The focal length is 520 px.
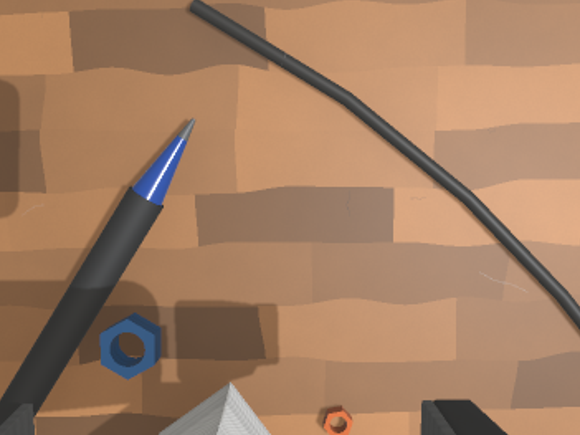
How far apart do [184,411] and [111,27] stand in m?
0.143

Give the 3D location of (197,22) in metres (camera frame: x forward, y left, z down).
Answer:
(0.186, 0.033, -0.069)

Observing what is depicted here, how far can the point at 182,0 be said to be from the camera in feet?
0.608

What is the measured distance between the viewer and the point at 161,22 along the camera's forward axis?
0.186 metres

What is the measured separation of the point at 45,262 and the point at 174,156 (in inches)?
2.52

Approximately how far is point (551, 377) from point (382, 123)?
4.48 inches

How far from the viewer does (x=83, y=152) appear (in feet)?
0.615

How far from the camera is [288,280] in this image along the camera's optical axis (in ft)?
0.627

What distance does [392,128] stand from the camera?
0.606 feet

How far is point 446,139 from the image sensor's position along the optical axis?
0.189 m

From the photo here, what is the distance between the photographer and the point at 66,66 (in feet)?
0.610

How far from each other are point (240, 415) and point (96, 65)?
134mm

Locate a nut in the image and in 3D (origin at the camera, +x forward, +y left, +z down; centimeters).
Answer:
(119, 358), at (18.6, 6.2, 5.1)

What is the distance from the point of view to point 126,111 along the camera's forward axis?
18.7cm

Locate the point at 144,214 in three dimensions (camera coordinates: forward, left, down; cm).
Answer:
(17.6, 5.0, -0.1)

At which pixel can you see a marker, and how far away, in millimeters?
(96,280), 176 millimeters
